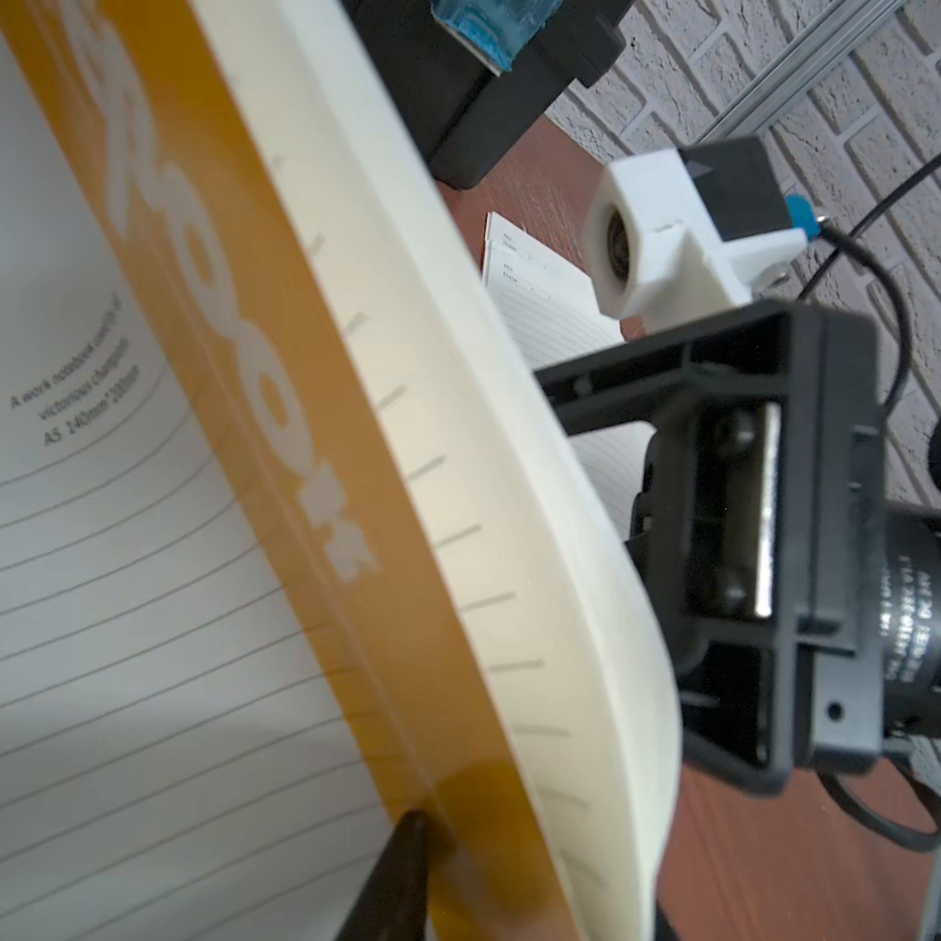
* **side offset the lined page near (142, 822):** left: 77 millimetres
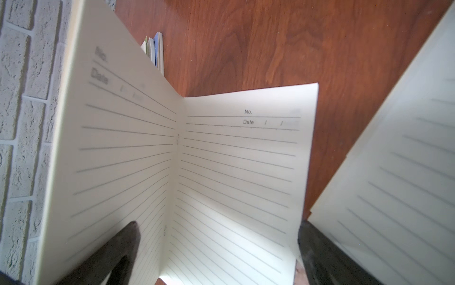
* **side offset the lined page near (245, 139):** right: 20 millimetres
